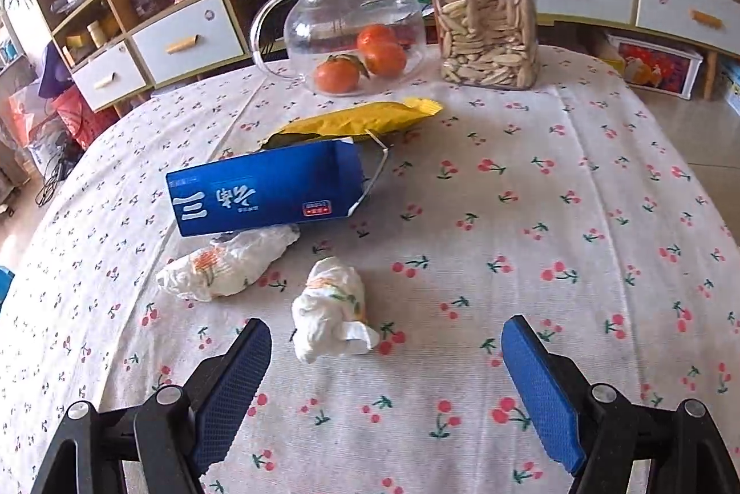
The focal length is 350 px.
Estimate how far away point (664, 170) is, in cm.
20.1
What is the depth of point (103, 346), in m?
0.179
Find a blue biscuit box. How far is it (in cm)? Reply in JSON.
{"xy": [300, 183], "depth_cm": 16.9}
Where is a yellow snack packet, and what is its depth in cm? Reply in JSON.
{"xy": [382, 118], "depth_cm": 21.6}
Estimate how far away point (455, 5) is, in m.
0.234
